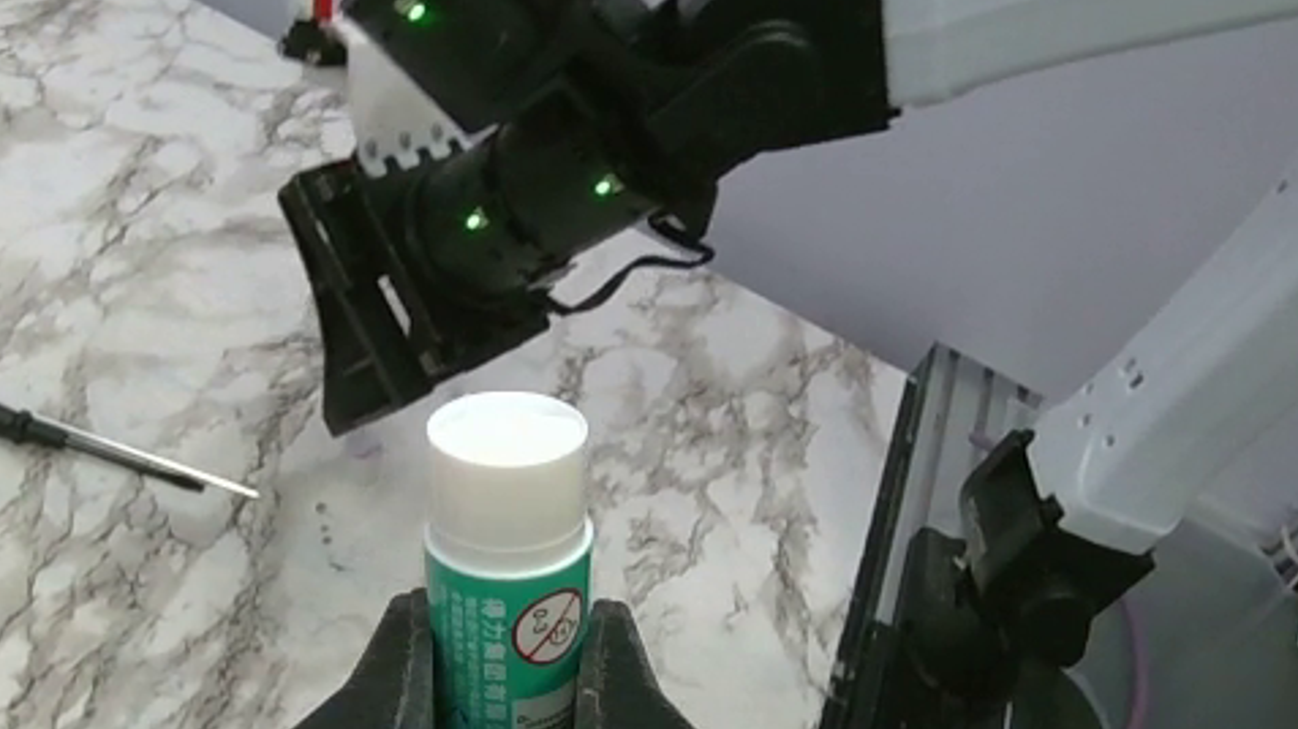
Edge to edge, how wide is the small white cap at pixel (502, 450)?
about 0.016 m

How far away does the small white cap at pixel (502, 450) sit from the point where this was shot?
about 0.112 m

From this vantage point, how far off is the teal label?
about 0.119 m

